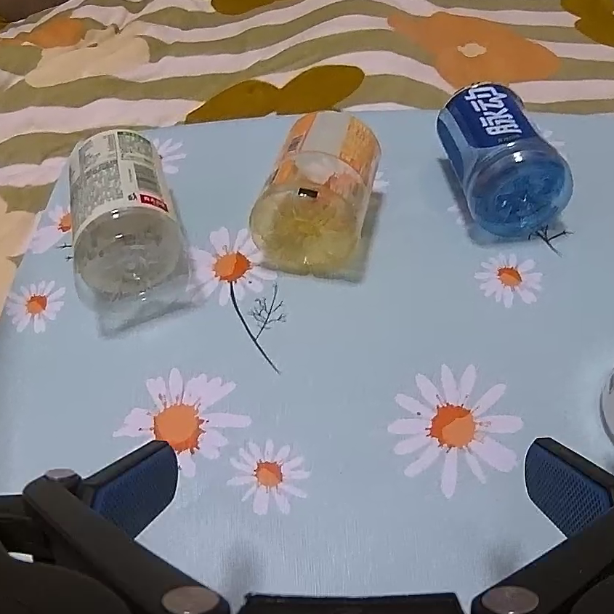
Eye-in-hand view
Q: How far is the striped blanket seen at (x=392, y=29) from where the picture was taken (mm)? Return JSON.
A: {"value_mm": 773}
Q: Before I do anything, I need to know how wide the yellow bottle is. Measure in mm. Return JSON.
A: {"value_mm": 55}
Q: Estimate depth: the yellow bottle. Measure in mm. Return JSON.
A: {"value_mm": 268}
